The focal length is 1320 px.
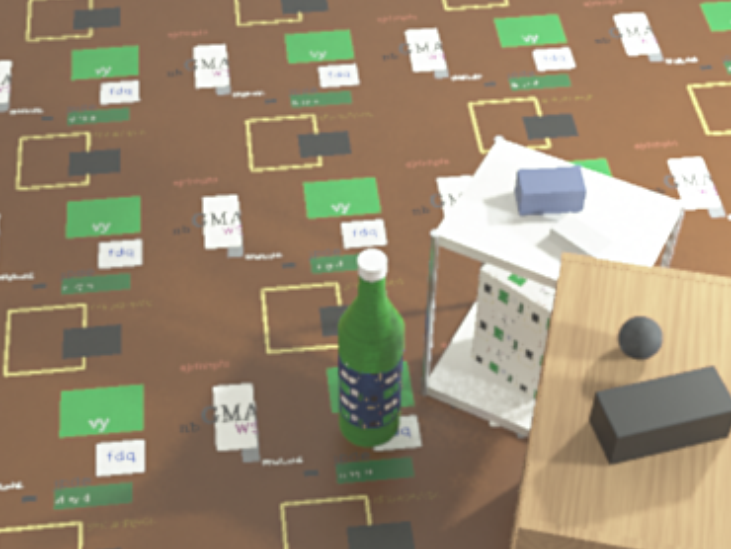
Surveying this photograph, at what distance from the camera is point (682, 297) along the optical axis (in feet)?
4.090

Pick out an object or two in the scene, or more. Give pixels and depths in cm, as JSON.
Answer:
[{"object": "block", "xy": [550, 190], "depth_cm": 145.0}]

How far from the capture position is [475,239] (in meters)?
1.449

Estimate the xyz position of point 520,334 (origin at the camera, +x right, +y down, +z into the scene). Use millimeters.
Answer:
(186, 73, 1590)

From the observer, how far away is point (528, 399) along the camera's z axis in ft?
5.411

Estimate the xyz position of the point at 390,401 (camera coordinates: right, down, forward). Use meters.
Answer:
(0.029, 0.151, 1.562)

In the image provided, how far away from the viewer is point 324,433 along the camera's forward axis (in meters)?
1.633

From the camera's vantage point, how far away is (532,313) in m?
1.548

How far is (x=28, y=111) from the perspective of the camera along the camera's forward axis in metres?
2.024

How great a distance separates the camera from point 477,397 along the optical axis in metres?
1.651

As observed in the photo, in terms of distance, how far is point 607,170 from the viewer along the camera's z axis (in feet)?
6.381
